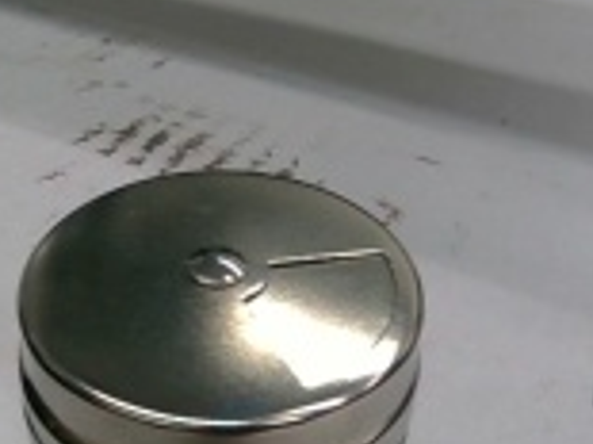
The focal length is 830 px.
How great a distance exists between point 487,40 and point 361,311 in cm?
27.9

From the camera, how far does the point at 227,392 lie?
0.241 ft

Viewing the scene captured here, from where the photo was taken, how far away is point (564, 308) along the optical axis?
0.207m

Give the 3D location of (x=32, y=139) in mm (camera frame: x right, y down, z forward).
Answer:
(-86, -27, 262)

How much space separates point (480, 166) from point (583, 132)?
44 millimetres

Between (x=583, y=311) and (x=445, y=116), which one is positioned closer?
(x=583, y=311)

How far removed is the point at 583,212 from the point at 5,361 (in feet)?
0.523

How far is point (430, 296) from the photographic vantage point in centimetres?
20.8

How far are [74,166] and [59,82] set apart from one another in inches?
2.47

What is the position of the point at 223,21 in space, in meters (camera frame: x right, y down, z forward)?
(-0.032, -0.086, 0.353)

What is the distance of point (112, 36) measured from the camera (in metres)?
0.334

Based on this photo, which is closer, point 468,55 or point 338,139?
point 338,139

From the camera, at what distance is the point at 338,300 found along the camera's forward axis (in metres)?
0.084

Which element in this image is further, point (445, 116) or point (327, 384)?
point (445, 116)

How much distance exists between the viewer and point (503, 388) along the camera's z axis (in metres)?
0.184

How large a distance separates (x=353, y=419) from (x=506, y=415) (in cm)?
11.1

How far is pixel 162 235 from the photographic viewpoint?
0.090 metres

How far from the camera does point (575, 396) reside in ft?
0.603

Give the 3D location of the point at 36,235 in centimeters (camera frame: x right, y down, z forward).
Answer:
(-7.1, 0.4, 22.0)

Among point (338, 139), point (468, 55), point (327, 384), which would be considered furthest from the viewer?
point (468, 55)

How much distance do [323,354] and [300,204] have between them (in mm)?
24

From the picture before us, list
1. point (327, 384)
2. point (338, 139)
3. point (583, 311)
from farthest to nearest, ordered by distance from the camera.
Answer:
point (338, 139)
point (583, 311)
point (327, 384)

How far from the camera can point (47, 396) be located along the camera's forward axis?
0.253 ft
